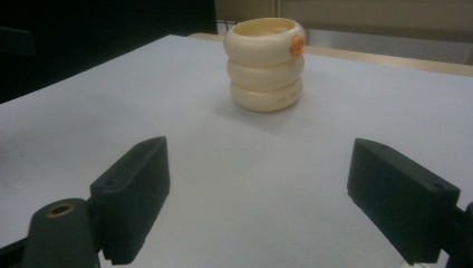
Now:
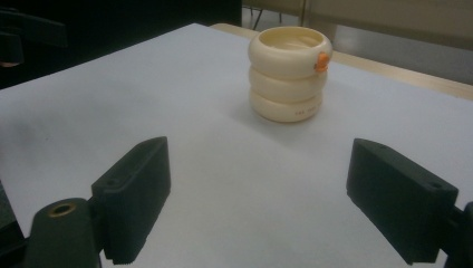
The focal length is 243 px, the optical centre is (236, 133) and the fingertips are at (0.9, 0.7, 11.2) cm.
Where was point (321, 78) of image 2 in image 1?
[299, 63]
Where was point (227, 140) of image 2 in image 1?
[212, 135]
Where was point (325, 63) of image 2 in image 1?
[299, 46]
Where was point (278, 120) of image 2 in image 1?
[261, 110]
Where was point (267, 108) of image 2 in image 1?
[249, 100]
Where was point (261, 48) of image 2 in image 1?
[236, 39]
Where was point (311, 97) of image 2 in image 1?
[291, 83]
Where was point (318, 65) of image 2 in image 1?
[293, 48]
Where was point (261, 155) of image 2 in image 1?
[249, 145]
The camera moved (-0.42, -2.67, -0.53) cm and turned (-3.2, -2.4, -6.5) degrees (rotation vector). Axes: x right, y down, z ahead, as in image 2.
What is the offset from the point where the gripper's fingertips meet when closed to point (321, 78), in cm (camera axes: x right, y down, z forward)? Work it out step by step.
Match in image 1: (299, 63)
Lens distortion: small
Corrected for the turn = (299, 63) rotated by (3.2, 2.4, 6.5) degrees = (320, 56)
Parallax in y = 56 - 78 = -22 px
Pixels from centre = 56 - 133 = -77 px
Depth = (focal length · move down - pixels from centre · move ahead) / parallax = (243 · (-2.67) - (-77) · (-0.53)) / (-22) = (-648.81 - 40.81) / (-22) = -689.62 / (-22) = 31.3 cm
Right of the camera = (x - centre x) · depth / focal length = (321 - 236) · 31.3 / 243 = 10.9 cm
Down from the camera = (y - centre y) · depth / focal length = (78 - 133) · 31.3 / 243 = -7.1 cm
Offset = (right, down, depth) - fingertips = (10.9, -7.1, 31.3) - (0.9, 0.7, 11.2) = (10.0, -7.8, 20.1) cm
Between the fingers? no
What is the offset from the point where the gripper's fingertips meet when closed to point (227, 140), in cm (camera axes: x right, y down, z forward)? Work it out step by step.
Match in image 1: (212, 135)
Lens distortion: small
Corrected for the turn = (212, 135) rotated by (3.2, 2.4, 6.5) degrees = (223, 119)
Parallax in y = 119 - 140 = -21 px
Pixels from centre = 119 - 133 = -14 px
Depth = (focal length · move down - pixels from centre · move ahead) / parallax = (243 · (-2.67) - (-14) · (-0.53)) / (-21) = (-648.81 - 7.42) / (-21) = -656.23 / (-21) = 31.2 cm
Right of the camera = (x - centre x) · depth / focal length = (227 - 236) · 31.2 / 243 = -1.2 cm
Down from the camera = (y - centre y) · depth / focal length = (140 - 133) · 31.2 / 243 = 0.9 cm
Offset = (right, down, depth) - fingertips = (-1.2, 0.9, 31.2) - (0.9, 0.7, 11.2) = (-2.1, 0.2, 20.0) cm
Between the fingers? no
